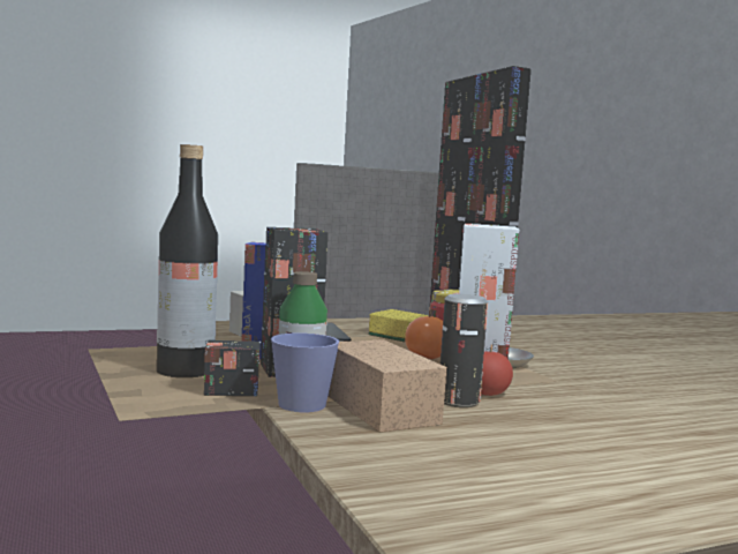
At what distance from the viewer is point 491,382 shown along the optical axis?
901mm

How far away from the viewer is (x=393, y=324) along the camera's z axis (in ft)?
4.051

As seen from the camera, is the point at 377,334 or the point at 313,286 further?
the point at 377,334

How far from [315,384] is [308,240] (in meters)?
0.218

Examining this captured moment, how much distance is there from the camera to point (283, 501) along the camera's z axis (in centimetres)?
256.8

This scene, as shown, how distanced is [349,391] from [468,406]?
0.153 m

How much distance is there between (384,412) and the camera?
0.760m

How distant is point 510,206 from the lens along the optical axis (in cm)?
237.4

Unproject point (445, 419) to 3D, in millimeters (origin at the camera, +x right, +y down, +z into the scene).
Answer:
(88, 164, 820)

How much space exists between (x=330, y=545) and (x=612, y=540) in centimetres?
187.1

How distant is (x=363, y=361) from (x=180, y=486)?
2090mm

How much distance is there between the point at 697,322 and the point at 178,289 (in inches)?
48.45

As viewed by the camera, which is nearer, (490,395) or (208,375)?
(208,375)

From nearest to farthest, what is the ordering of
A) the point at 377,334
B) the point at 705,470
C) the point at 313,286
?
the point at 705,470
the point at 313,286
the point at 377,334

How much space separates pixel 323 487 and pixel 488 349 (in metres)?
0.397

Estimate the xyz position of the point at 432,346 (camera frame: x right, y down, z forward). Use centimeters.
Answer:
(9.7, 10.6, 107.8)

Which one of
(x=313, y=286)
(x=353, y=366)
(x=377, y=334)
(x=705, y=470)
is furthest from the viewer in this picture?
(x=377, y=334)

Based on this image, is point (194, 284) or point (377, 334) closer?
point (194, 284)

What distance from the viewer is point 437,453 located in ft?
2.337

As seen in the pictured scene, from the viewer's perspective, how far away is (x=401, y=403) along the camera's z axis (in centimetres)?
76.9

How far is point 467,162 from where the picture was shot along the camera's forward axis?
255.9 cm

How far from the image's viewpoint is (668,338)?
4.613ft

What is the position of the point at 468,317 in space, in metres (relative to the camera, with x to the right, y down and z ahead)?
(0.119, 0.049, 0.850)
